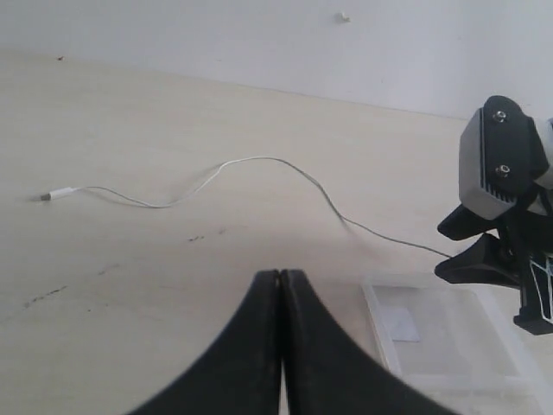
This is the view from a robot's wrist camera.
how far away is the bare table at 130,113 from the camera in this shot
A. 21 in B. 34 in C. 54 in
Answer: A
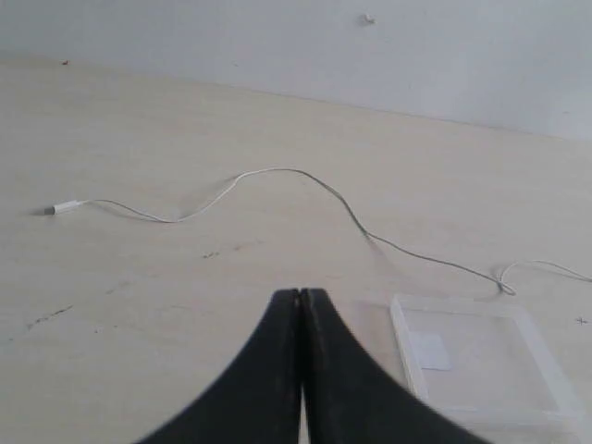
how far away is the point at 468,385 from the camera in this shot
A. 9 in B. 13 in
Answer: B
